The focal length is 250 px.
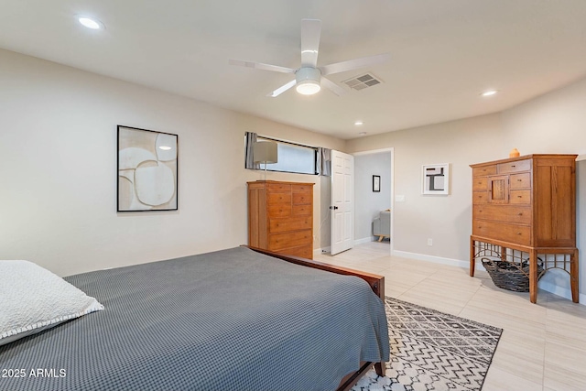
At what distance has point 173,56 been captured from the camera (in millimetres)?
2363

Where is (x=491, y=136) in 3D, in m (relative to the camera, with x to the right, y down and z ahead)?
(3.21, -0.95, 4.03)

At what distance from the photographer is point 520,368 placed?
1800 millimetres

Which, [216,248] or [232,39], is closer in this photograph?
[232,39]

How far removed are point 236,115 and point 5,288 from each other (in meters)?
3.32

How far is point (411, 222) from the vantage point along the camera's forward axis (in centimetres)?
493

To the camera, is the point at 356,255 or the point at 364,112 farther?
the point at 356,255

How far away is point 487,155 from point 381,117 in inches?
71.8

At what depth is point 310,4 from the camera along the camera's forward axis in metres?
1.71

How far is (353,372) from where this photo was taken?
1.47 meters

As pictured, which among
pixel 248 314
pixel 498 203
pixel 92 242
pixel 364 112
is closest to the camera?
pixel 248 314

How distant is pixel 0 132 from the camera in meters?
2.22

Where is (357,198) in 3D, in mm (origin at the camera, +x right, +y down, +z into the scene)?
(1650, 70, 6348)

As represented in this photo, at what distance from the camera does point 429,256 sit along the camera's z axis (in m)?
4.66

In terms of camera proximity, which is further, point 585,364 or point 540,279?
point 540,279

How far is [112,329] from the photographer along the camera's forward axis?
3.45 ft

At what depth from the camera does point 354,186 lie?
6184 mm

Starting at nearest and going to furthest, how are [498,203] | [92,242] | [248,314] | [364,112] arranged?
[248,314], [92,242], [498,203], [364,112]

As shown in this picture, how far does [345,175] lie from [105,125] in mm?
4308

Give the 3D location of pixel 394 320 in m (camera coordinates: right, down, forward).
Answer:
(1.01, 1.24, 2.47)

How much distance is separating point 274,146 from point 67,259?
9.05 feet

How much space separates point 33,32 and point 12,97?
2.22ft

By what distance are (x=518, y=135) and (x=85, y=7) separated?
5.11 metres
